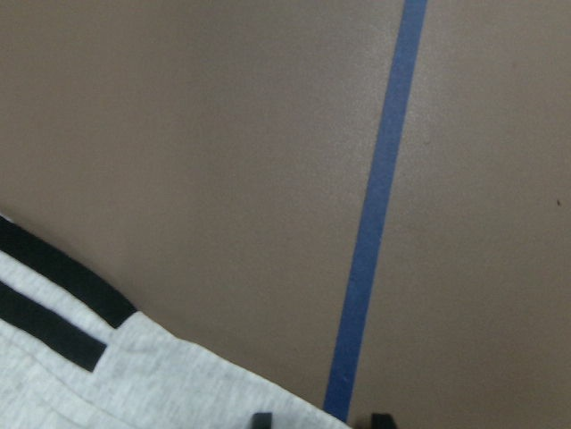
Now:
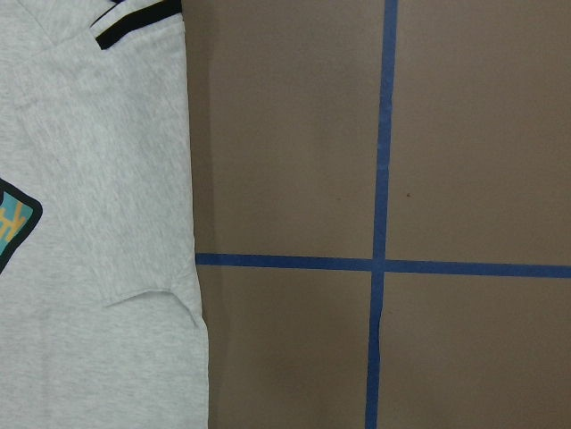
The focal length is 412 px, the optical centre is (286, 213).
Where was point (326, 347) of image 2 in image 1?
out of view
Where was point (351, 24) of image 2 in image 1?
[271, 328]
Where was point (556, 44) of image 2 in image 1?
out of view
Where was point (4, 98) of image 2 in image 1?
out of view
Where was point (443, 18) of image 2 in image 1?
[448, 354]
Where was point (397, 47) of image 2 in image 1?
[352, 395]
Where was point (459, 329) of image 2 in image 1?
out of view
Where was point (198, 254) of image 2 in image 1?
out of view
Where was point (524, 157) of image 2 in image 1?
out of view
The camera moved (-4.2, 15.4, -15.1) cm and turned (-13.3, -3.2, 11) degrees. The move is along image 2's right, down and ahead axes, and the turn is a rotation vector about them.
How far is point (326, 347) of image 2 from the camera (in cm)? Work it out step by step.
Same point in image 1: out of view, so can't triangulate
Estimated depth: about 33.9 cm
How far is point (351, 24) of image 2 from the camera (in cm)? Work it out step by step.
Same point in image 1: (271, 328)
Lens distortion: small
With the camera's turn undone = (271, 328) rotated by (13.3, 3.2, -11) degrees = (307, 229)
Parallax in y = 229 - 24 = 205 px
Pixels from centre = 229 - 213 = 16 px
Depth = (focal length * move down - pixels from centre * move ahead) / parallax = (412 * 15.4 - 16 * (-15.1)) / 205 = (6344.8 - (-241.6)) / 205 = 6586.4 / 205 = 32.1 cm
